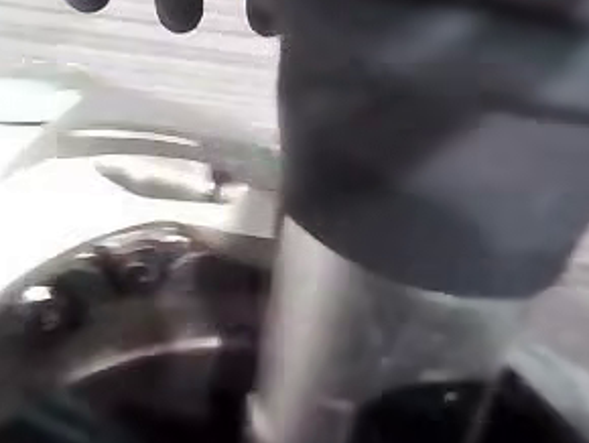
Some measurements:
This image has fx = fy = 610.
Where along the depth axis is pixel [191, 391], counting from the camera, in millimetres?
The depth is 106 millimetres.
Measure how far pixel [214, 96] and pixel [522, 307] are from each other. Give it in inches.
My estimate is 20.4 inches.
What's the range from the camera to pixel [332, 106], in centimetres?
That's 6.8 centimetres.
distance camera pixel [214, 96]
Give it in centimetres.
Pixel [214, 96] sits about 57.1 centimetres away.
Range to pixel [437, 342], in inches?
Approximately 3.1 inches.
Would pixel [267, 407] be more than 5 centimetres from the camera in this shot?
Yep.
